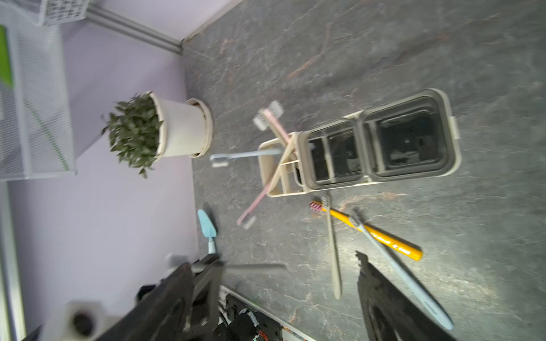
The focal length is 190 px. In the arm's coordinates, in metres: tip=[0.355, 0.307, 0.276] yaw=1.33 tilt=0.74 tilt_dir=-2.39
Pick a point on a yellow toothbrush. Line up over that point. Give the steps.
Yellow toothbrush: pixel (385, 239)
Where the gripper would land: (376, 187)
Offset right in the picture ≈ 0.017 m
Offset up in the picture ≈ -0.074 m
Picture right, in the arm's axes = (cos(yaw), sin(yaw)) = (cos(1.33), sin(1.33)) = (0.238, 0.971)
Picture up, in the arm's axes = (-sin(yaw), cos(yaw)) = (-0.971, 0.238)
Move = offset right * picture right + offset up * picture up = 0.017 * (0.238, 0.971) + (-0.074) * (-0.971, 0.238) = (0.076, -0.001) m
Target = tip + move = (0.355, 0.307) + (0.076, -0.001) = (0.431, 0.306) m
Distance to move = sqrt(0.076^2 + (-0.001)^2) = 0.076 m
Lined up already (within 0.02 m)? 0.076 >= 0.02, so no
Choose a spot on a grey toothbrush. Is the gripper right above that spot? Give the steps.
Grey toothbrush: pixel (336, 277)
Where the gripper would land: (376, 187)
Offset right in the picture ≈ -0.058 m
Offset up in the picture ≈ -0.166 m
Picture right, in the arm's axes = (cos(yaw), sin(yaw)) = (cos(1.33), sin(1.33)) = (0.238, 0.971)
Picture up, in the arm's axes = (-sin(yaw), cos(yaw)) = (-0.971, 0.238)
Move = offset right * picture right + offset up * picture up = -0.058 * (0.238, 0.971) + (-0.166) * (-0.971, 0.238) = (0.147, -0.096) m
Target = tip + move = (0.355, 0.307) + (0.147, -0.096) = (0.502, 0.211) m
Distance to move = sqrt(0.147^2 + (-0.096)^2) = 0.176 m
Lined up (within 0.02 m)? 0.176 >= 0.02, so no
